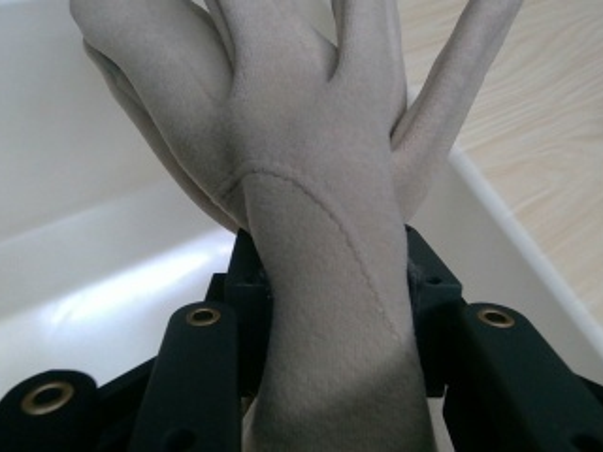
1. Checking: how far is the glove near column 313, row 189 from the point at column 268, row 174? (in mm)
11 mm
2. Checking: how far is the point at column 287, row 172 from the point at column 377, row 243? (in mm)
24 mm
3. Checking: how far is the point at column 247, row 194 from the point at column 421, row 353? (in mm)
49 mm
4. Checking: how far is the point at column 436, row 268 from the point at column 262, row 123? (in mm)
50 mm
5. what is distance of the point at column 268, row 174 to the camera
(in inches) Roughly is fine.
4 in
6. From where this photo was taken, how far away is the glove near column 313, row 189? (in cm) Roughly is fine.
9 cm
